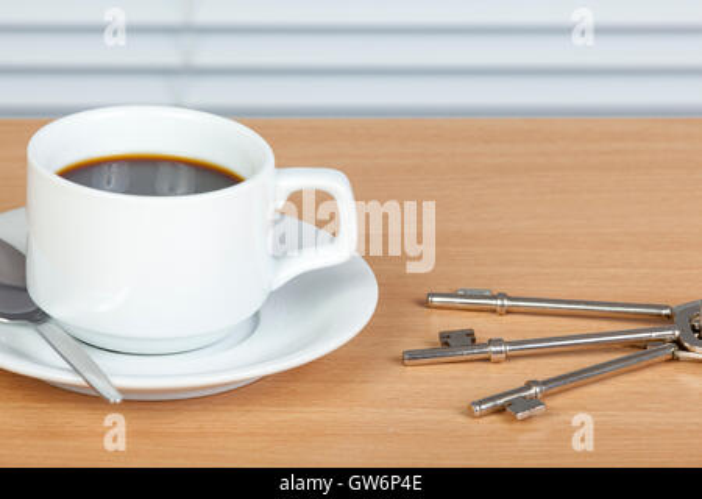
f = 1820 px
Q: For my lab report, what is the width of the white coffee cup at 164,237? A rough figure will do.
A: ~0.08 meters
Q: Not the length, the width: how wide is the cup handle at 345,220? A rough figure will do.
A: ~0.03 meters
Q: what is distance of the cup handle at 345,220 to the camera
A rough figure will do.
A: ~0.60 meters
